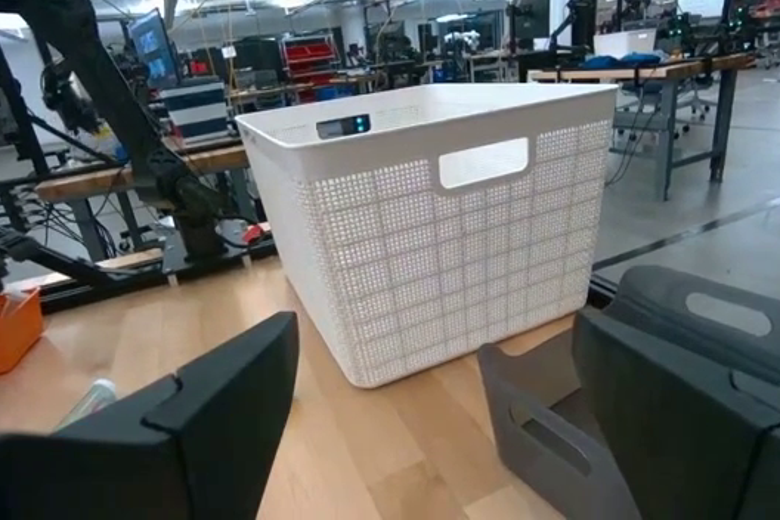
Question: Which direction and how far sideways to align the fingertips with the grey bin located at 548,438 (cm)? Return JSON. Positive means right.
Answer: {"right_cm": 7.6}

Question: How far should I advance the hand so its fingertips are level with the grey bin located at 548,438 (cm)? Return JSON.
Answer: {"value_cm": 12.2}

